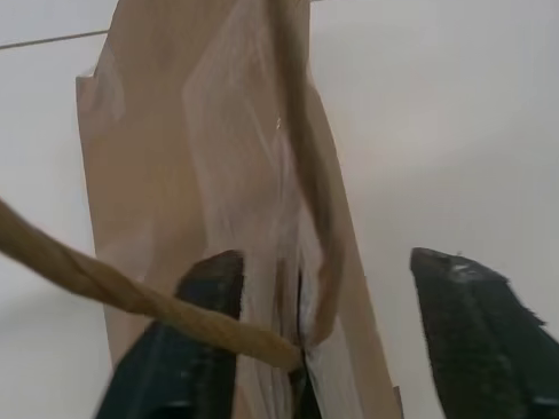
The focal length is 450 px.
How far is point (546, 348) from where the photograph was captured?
64mm

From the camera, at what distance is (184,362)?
0.06 metres

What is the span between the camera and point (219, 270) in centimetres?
8.6

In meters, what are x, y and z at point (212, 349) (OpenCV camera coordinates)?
(-0.010, 0.021, 0.066)

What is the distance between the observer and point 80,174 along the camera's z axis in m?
0.20

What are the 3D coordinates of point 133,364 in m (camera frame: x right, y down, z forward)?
(-0.021, 0.022, 0.064)

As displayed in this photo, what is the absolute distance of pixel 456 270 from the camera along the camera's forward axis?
0.08 m

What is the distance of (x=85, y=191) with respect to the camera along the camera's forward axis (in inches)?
7.77

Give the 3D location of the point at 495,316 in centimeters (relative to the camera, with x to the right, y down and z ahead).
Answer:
(3.4, 1.7, 6.9)

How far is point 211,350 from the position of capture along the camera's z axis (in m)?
0.07

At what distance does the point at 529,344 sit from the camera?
0.212 feet

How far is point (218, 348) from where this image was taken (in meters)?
0.07
